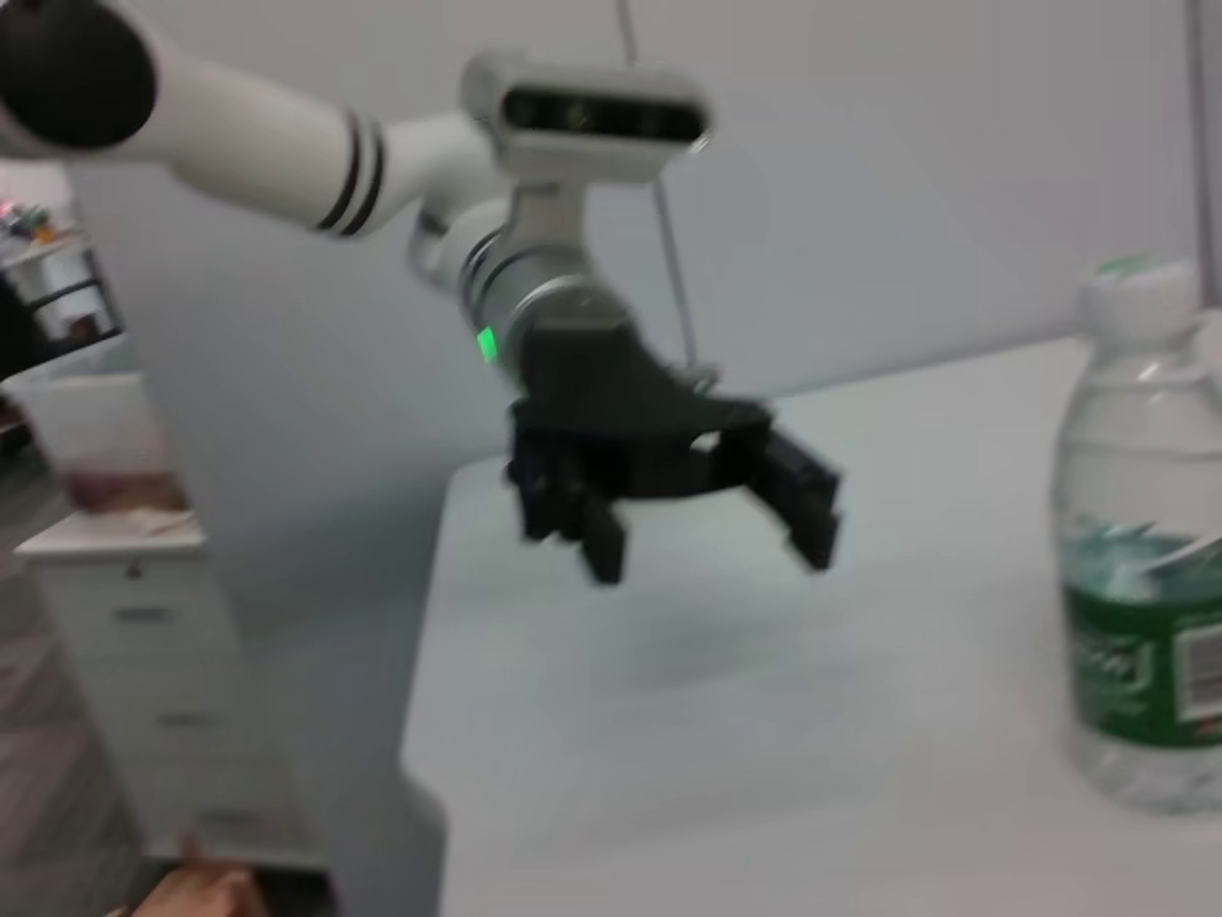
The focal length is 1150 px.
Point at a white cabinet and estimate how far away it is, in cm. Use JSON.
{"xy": [155, 669], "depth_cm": 162.4}
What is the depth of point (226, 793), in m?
1.684
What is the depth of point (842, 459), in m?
0.737
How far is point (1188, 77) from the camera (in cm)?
85.2
